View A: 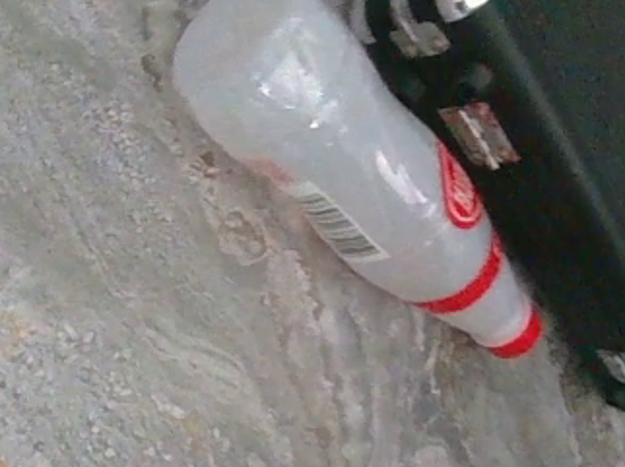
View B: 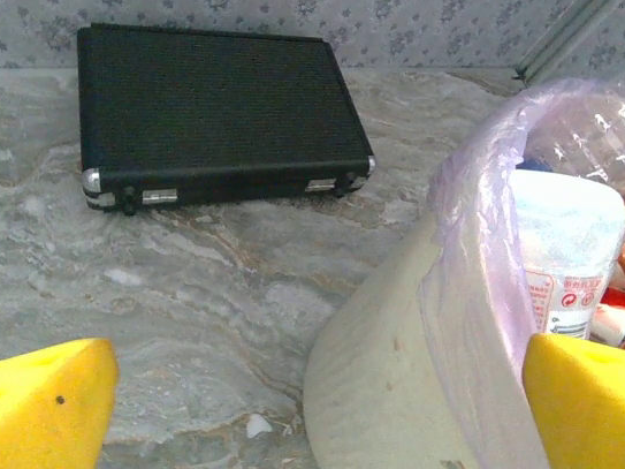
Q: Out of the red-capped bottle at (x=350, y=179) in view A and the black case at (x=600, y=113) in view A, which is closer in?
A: The red-capped bottle
